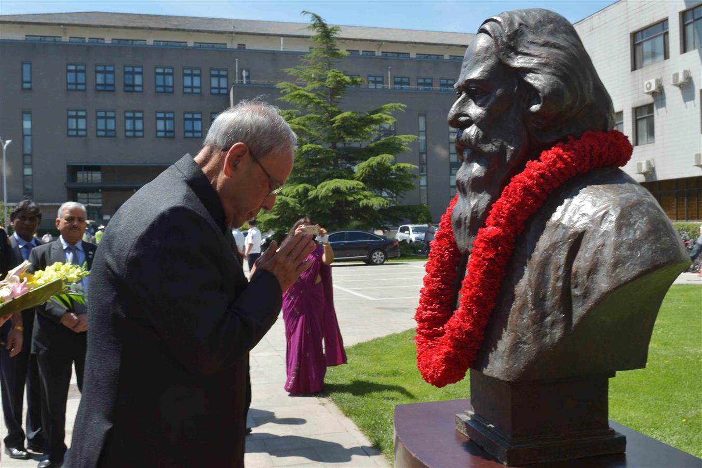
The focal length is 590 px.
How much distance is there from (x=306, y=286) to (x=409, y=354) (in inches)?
83.0

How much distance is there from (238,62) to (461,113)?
46.9m

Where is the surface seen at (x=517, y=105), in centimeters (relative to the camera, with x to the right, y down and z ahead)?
(79, -61, 282)

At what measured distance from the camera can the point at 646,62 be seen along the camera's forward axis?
23.7 m

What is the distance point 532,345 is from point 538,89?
3.73 feet

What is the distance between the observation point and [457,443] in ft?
10.1

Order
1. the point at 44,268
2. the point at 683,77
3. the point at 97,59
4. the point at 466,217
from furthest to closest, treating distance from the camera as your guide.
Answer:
the point at 97,59 → the point at 683,77 → the point at 44,268 → the point at 466,217

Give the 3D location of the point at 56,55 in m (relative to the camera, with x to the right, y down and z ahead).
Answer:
(-22.30, -13.48, 45.06)

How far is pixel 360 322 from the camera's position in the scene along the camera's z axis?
10.6 m

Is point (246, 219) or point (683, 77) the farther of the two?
point (683, 77)

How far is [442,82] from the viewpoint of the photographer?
51.5m

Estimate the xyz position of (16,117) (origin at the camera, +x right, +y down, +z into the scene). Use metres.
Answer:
(-24.94, -8.66, 44.38)

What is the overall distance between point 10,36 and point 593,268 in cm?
5812

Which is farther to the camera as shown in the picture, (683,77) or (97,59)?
(97,59)

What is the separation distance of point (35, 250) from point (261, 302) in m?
3.71

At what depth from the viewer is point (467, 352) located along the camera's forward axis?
9.25ft

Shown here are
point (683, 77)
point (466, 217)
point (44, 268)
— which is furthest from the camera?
point (683, 77)

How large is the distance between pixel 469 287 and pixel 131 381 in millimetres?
1608

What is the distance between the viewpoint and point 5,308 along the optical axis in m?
2.16

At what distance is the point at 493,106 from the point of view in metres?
2.83

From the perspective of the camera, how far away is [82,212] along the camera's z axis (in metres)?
4.77

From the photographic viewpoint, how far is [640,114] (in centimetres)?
2425

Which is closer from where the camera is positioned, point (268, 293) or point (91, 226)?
point (268, 293)
